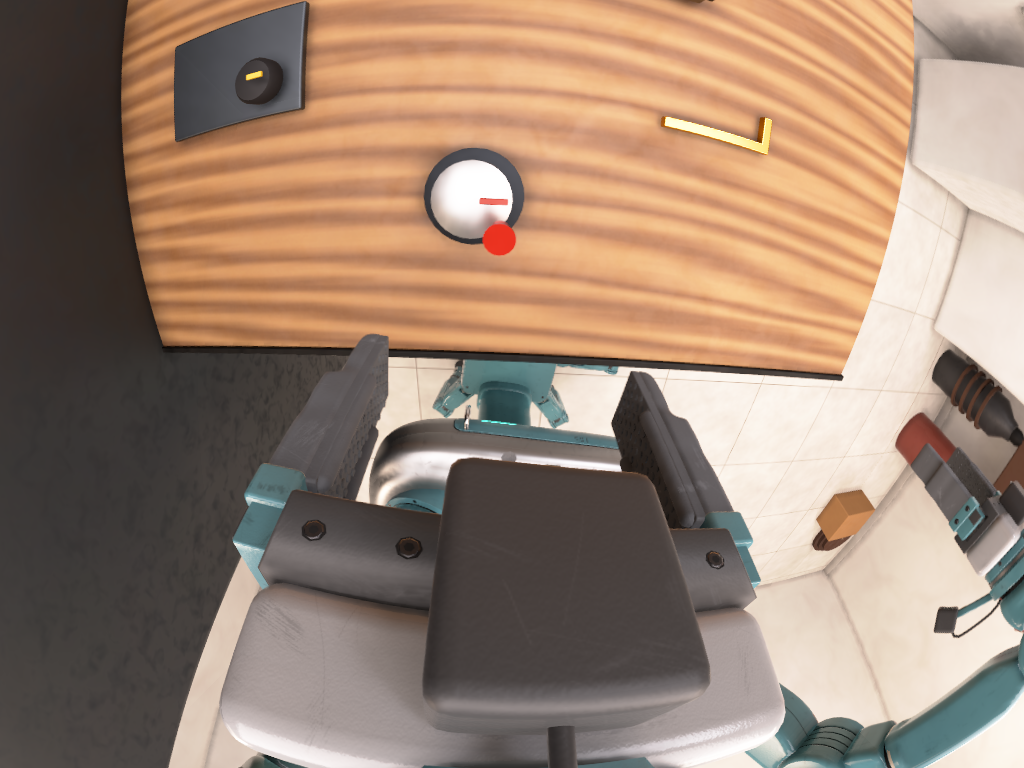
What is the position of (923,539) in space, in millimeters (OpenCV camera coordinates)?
(3158, 1193, 1721)

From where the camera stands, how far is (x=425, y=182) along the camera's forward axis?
1.209 feet

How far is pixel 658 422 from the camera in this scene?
12.7cm

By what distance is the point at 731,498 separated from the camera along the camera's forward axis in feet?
6.586

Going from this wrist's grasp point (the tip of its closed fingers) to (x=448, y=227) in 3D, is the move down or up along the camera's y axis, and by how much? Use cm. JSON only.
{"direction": "up", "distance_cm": 14.6}

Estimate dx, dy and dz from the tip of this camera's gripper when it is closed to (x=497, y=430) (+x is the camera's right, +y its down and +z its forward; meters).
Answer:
(-0.018, 0.065, 0.394)

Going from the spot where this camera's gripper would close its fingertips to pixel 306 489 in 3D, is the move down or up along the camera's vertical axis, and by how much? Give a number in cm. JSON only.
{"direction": "down", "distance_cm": 2.6}

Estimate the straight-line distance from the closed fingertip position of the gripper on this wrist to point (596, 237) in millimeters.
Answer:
305

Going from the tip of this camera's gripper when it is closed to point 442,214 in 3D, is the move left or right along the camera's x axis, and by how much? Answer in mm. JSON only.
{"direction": "left", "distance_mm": 63}

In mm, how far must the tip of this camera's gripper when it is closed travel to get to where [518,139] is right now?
306

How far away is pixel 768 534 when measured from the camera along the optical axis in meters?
2.275

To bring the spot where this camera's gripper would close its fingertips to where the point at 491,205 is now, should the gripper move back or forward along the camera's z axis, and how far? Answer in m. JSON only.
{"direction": "forward", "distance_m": 0.180}

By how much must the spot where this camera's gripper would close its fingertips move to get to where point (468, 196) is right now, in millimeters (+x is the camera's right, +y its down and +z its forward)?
(-38, -169, 175)

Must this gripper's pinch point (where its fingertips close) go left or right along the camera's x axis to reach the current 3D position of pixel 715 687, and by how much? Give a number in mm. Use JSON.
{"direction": "right", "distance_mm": 35}

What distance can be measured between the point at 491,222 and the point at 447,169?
0.065 m

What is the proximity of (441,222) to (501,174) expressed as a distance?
0.072 metres

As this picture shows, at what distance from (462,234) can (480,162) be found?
0.071m

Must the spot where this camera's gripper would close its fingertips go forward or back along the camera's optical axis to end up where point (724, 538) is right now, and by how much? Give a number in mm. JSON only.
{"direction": "back", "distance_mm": 83}

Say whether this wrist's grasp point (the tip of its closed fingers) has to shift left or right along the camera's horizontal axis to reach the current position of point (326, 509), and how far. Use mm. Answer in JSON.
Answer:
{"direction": "left", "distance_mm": 33}

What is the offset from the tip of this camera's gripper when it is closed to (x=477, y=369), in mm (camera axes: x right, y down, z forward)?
(-103, -43, 1051)
